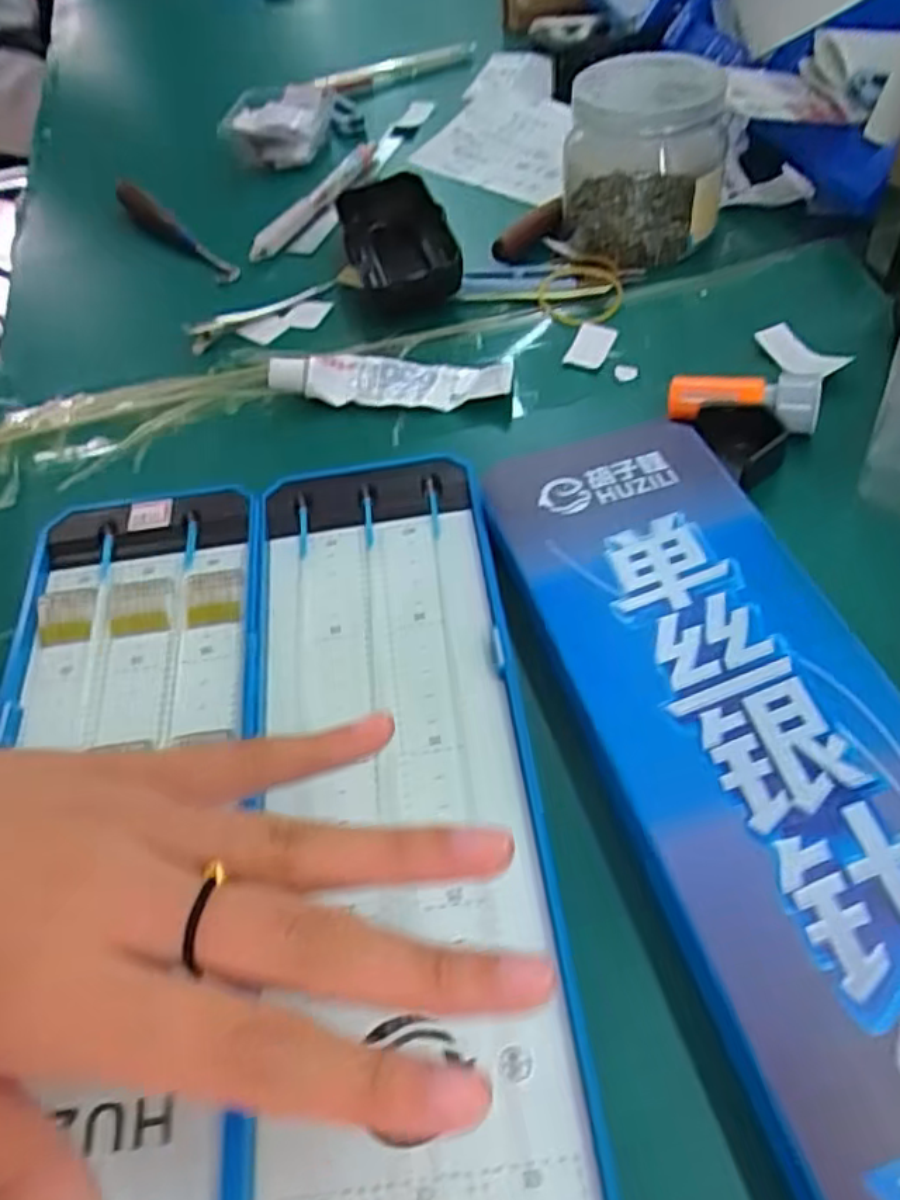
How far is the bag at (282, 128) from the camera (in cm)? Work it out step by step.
Endpoints: (218, 127), (330, 127)
Actual size ~ 7.6 cm
Size in the image = 330 - 218 = 112 px
Focal length ~ 850 px
Depth = focal length * actual size / size in the image = 850 * 7.6 / 112 = 57.7 cm
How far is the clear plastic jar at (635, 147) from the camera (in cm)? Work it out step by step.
Endpoints: (647, 51), (647, 269)
Actual size ~ 11.5 cm
Size in the image = 269 - 51 = 218 px
Depth = focal length * actual size / size in the image = 850 * 11.5 / 218 = 44.8 cm
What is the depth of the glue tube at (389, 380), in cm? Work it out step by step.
Endpoints: (266, 377), (511, 388)
Actual size ~ 11.4 cm
Size in the image = sqrt((511 - 266)**2 + (388 - 377)**2) = 245 px
Depth = focal length * actual size / size in the image = 850 * 11.4 / 245 = 39.6 cm
